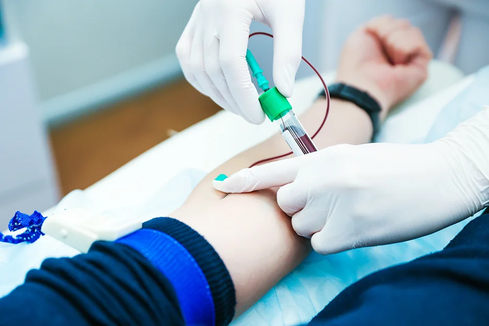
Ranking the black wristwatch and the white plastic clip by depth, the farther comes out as the black wristwatch.
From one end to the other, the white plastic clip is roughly 6.7 centimeters.
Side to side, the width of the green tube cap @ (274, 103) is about 1.9 centimeters.
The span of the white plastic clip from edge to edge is 2.6 centimeters.
